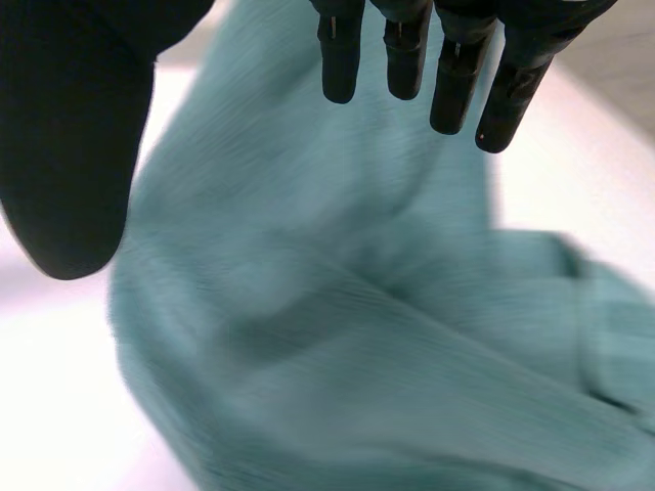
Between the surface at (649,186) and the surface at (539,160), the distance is 16.5 cm.
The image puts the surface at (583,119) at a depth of 59.9 cm.
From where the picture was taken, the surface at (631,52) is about 62.5 cm away.
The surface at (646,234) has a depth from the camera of 43.8 cm.
